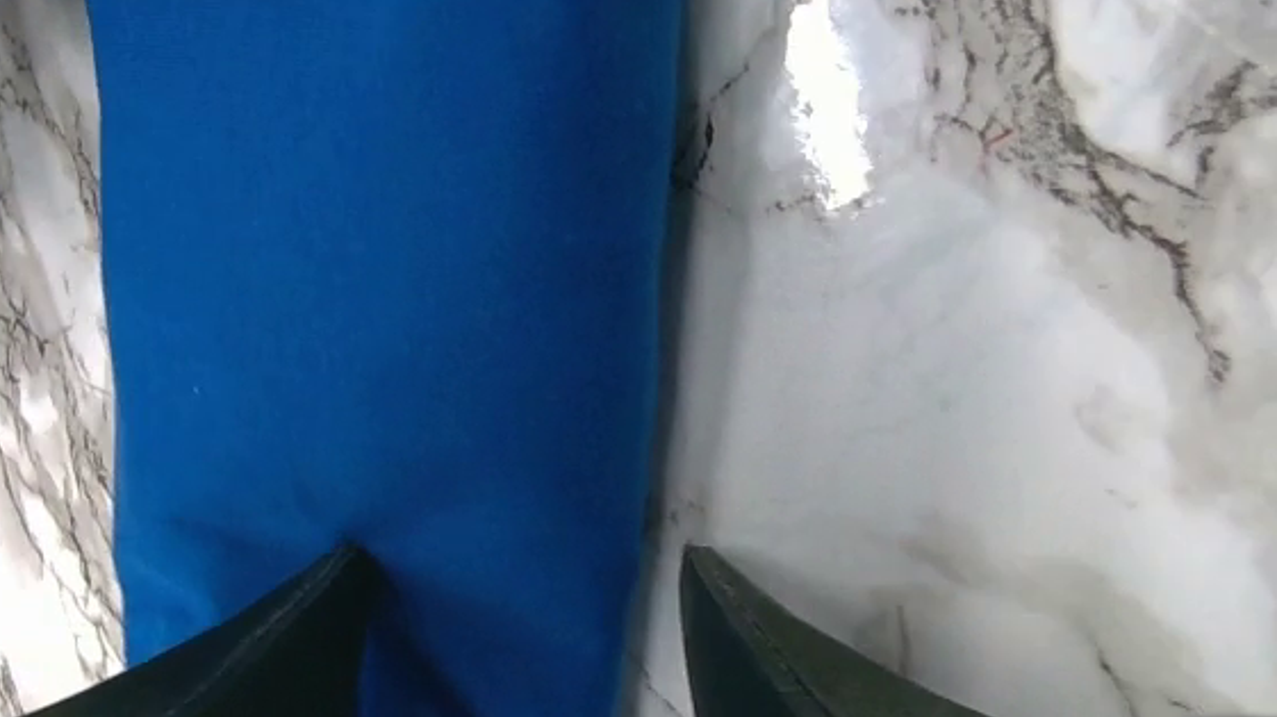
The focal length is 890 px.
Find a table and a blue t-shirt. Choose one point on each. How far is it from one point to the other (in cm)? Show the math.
Table: at (959, 353), depth: about 12.8 cm
Blue t-shirt: at (392, 308), depth: about 12.9 cm
Offset in the image plane: about 8.2 cm
Depth offset = 12.9 - 12.8 = 0.1 cm
Straight-line distance = sqrt(offset in the image plane^2 + depth offset^2) = sqrt(8.2^2 + 0.1^2) = 8.2 cm
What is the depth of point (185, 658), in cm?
9.5
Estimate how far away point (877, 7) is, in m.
0.13
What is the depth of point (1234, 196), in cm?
11.0
